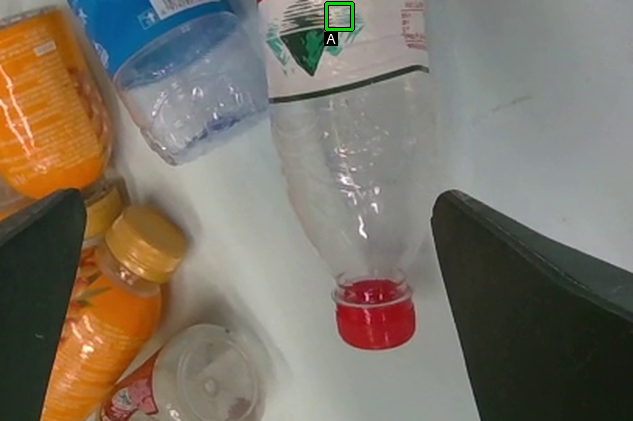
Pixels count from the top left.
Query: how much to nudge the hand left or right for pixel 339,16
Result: Right by 2.7 centimetres.
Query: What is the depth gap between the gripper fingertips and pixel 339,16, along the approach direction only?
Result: 7.6 centimetres.
